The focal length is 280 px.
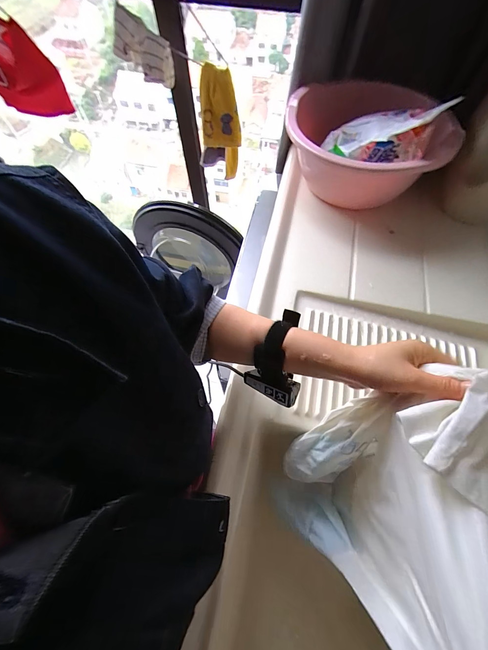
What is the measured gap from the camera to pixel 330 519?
406 mm

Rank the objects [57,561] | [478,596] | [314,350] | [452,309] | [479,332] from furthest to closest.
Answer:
1. [452,309]
2. [479,332]
3. [314,350]
4. [478,596]
5. [57,561]

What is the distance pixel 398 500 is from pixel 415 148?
0.569 meters

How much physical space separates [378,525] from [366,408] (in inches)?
5.11

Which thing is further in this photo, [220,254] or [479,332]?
[220,254]

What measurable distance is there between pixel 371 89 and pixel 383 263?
380 mm

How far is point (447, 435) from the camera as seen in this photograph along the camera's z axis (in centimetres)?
22.6

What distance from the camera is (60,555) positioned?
14.0 centimetres

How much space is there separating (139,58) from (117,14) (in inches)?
3.05

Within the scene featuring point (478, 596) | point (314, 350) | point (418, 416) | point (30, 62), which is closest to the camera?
point (478, 596)

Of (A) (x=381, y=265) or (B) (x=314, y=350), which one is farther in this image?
(A) (x=381, y=265)

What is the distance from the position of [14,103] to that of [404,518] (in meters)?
1.281

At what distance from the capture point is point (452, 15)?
24.88 inches

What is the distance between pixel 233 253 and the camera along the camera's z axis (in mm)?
957

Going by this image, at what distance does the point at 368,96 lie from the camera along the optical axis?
2.022 ft

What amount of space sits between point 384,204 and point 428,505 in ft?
1.905

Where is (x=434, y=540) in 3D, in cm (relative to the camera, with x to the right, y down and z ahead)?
(15.5, 17.6, 22.7)

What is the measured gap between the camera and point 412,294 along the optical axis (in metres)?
0.574

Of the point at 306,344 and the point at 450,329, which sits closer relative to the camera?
the point at 306,344

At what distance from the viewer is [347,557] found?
1.105 ft

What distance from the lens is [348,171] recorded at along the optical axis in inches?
20.11

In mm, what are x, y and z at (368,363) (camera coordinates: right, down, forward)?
(128, 39, 287)

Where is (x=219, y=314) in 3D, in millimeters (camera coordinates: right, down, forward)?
(-30, -13, 347)
